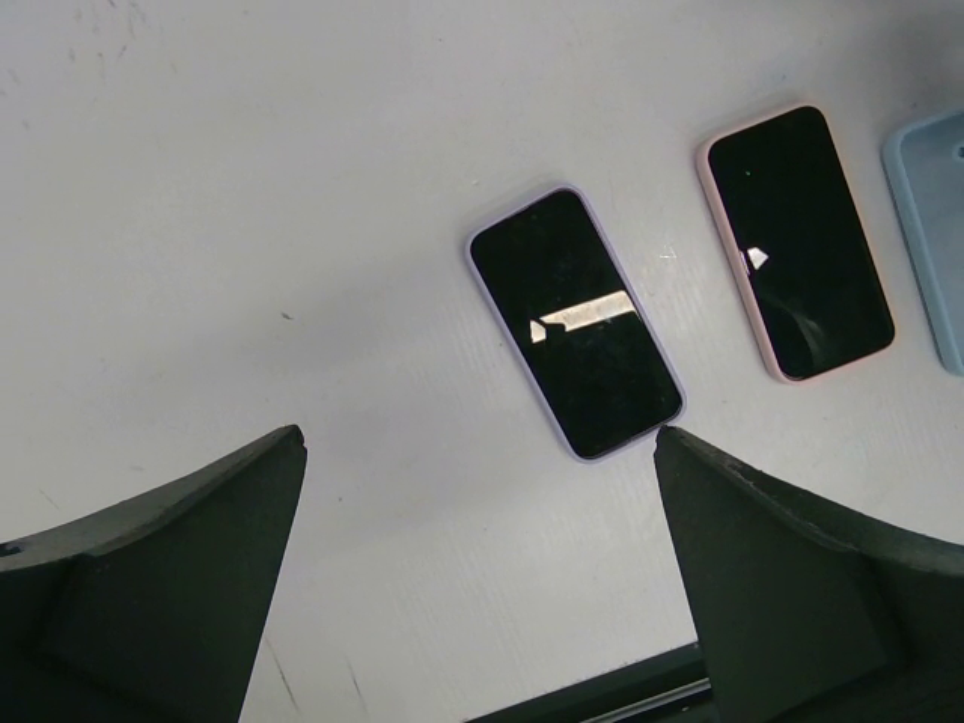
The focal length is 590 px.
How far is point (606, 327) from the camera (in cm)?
33.3
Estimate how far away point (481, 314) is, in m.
0.34
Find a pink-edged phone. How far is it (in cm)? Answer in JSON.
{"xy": [771, 173], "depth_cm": 32.7}
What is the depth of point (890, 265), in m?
0.34
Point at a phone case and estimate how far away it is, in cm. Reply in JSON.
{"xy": [925, 151], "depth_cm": 33.4}
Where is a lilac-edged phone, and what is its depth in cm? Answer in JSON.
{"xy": [561, 294], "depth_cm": 33.3}
